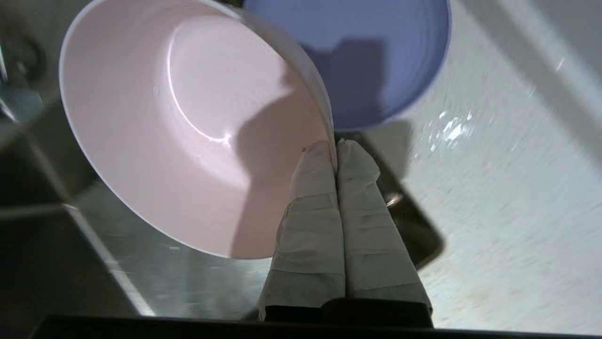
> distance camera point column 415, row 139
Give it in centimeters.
32.1 cm from the camera.
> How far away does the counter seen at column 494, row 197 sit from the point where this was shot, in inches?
Depth: 12.2 in.
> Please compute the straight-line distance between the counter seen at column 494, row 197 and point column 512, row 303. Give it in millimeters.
Roughly 108 mm in a straight line.
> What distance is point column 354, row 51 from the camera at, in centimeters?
About 30.7 cm from the camera.
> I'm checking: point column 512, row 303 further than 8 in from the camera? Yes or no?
yes
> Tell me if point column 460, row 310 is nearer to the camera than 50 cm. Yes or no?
yes
